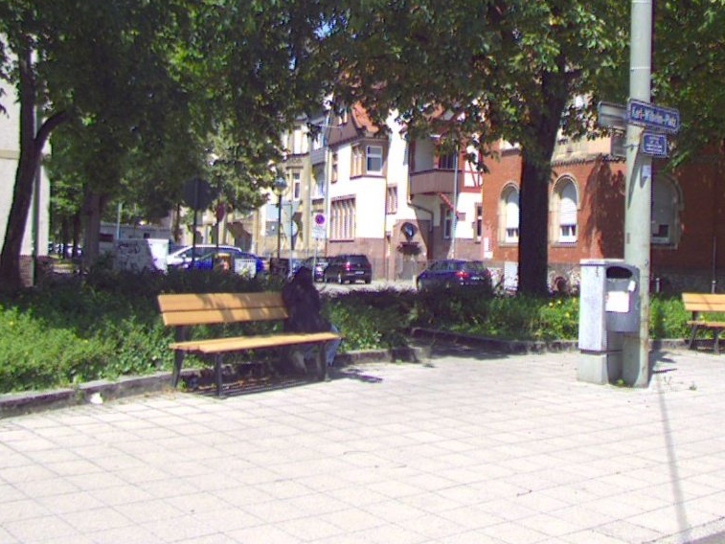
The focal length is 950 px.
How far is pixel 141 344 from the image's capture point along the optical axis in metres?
8.61

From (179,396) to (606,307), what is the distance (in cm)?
498

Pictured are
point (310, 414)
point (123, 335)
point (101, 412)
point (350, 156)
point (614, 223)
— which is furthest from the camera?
point (350, 156)

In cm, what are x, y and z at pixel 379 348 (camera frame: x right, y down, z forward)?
(19, 85, 1103)

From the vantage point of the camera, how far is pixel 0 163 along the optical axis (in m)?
28.0

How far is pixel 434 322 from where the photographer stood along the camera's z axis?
15804 mm

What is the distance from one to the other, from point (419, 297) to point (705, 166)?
74.0ft

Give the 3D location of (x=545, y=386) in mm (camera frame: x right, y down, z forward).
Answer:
(1854, 1125, 9855)

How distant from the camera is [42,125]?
24892 mm

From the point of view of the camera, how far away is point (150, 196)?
203 ft

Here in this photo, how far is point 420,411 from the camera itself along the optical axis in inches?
314

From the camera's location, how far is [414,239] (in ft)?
191

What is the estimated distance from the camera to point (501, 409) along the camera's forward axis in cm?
830

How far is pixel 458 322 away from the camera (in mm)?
15318

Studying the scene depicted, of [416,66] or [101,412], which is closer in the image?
[101,412]

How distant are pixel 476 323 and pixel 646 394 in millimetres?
5540

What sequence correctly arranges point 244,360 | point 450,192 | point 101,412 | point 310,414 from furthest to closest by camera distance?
point 450,192
point 244,360
point 310,414
point 101,412

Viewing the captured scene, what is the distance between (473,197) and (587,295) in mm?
44888

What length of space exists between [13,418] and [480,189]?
164 ft

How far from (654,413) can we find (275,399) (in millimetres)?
3416

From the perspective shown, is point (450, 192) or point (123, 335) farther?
point (450, 192)

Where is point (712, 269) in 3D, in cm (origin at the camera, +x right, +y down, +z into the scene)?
(1286, -9, 3597)

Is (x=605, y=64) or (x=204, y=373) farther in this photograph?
(x=605, y=64)
